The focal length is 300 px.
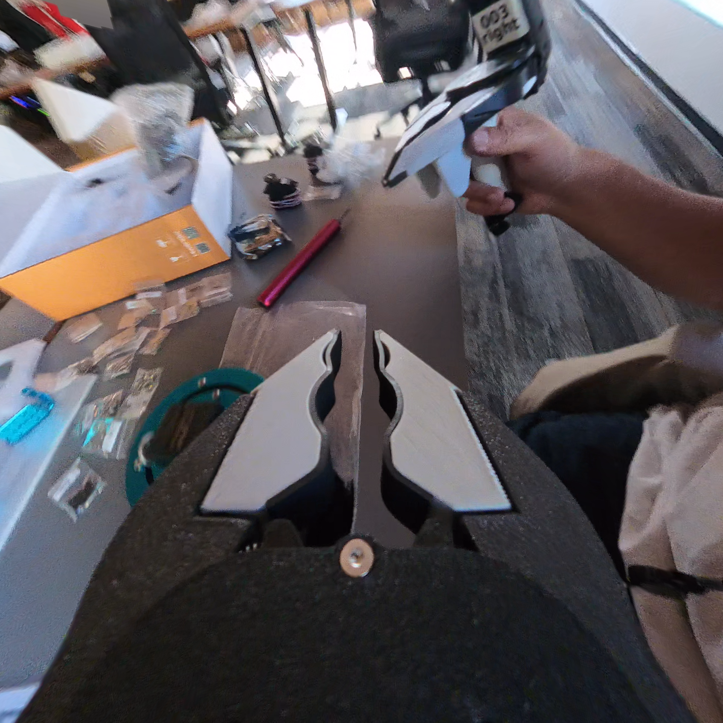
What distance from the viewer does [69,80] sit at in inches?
94.64

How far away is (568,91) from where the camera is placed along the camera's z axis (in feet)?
6.595

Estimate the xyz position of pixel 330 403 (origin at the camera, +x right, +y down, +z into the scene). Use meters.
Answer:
(-0.011, 0.015, 0.105)

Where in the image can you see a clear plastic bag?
(273, 332)

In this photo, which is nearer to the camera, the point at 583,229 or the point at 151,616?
the point at 151,616

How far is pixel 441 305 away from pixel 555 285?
1.146 m

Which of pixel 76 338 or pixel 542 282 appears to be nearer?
pixel 76 338

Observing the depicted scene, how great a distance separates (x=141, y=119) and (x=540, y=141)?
62.3 cm

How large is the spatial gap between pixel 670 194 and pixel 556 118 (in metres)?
2.264

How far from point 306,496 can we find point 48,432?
45.0 cm

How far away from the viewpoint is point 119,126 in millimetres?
2373

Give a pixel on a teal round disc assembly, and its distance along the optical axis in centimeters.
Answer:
(164, 426), 20.6 centimeters

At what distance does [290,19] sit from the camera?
3426 mm

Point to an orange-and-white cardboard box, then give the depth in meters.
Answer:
(117, 250), 0.405 meters

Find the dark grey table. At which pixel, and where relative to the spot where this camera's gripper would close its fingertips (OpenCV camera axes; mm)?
(406, 250), offset (58, -128, 238)

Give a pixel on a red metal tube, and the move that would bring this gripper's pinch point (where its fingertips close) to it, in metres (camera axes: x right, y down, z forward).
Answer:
[299, 262], offset (-0.082, -0.116, 0.247)

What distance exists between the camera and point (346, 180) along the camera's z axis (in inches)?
20.13

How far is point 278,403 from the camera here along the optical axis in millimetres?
90

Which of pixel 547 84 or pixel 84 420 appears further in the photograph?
pixel 547 84

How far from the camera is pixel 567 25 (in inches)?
101.72

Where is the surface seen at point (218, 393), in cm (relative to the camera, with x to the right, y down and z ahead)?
(-11.4, 2.6, 24.1)

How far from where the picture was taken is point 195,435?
19.6cm
